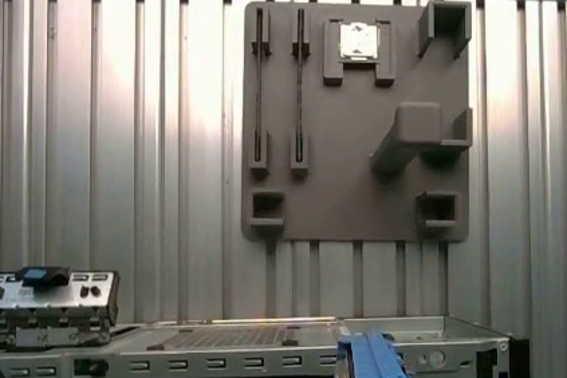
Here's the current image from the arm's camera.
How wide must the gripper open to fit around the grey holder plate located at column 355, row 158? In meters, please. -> 0.201
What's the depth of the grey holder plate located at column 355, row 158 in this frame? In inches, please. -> 19.0
